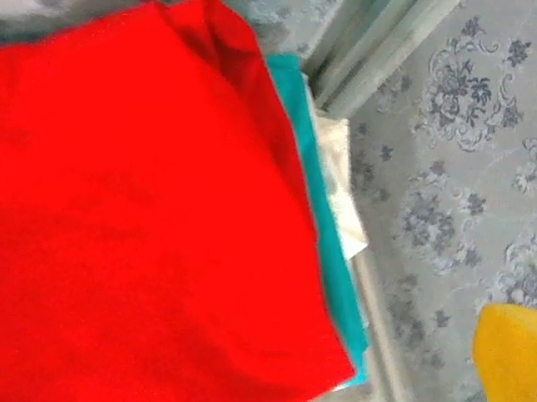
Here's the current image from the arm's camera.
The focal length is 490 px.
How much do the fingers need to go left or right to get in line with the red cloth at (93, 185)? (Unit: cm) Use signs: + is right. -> -6.4
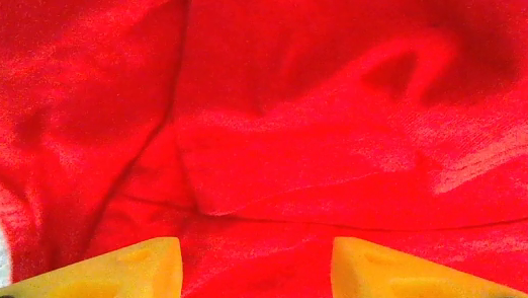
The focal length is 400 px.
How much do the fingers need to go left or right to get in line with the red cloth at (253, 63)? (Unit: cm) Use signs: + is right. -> -0.1
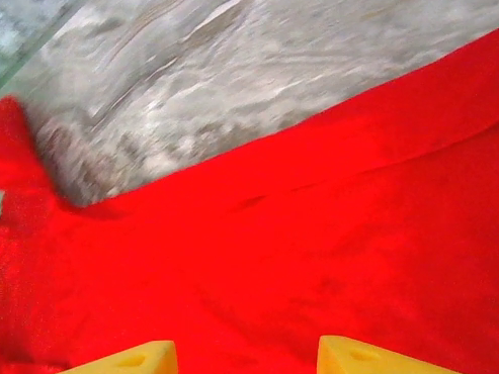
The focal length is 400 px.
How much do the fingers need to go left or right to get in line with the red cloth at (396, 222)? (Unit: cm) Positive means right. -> +7.0
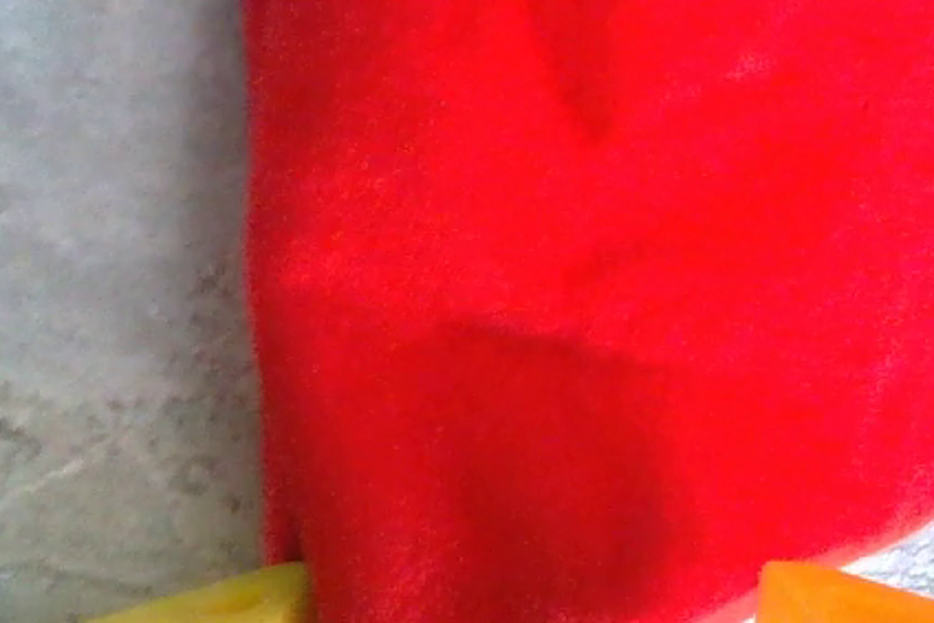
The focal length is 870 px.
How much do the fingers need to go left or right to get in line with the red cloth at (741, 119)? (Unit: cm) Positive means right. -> +2.2
